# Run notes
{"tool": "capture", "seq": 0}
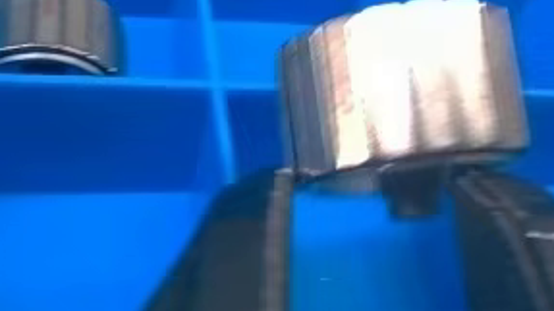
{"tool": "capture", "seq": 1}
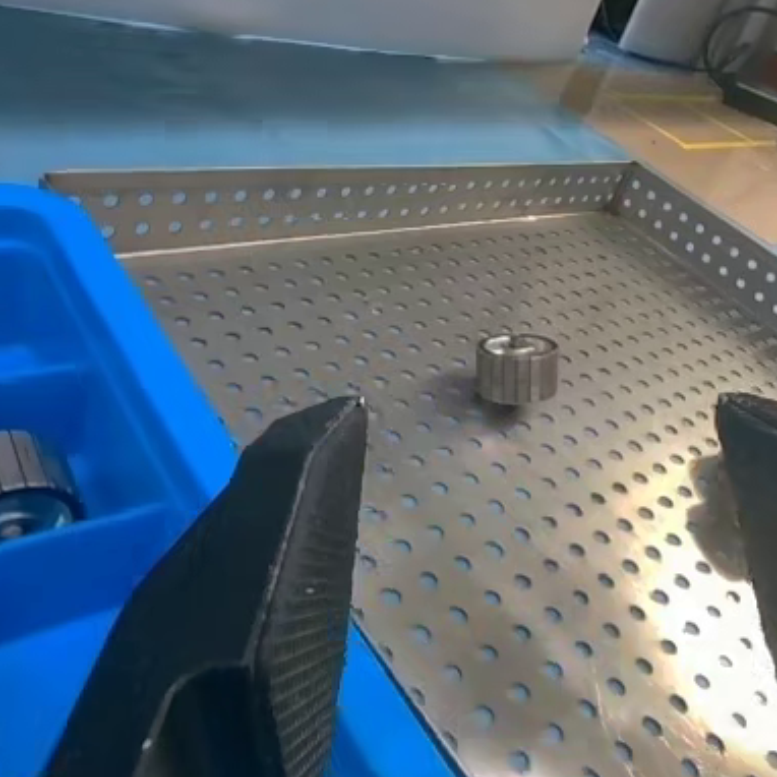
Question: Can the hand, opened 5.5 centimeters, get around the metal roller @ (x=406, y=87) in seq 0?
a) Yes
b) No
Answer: a

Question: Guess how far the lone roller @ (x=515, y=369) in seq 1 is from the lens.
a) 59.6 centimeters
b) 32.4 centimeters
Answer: b

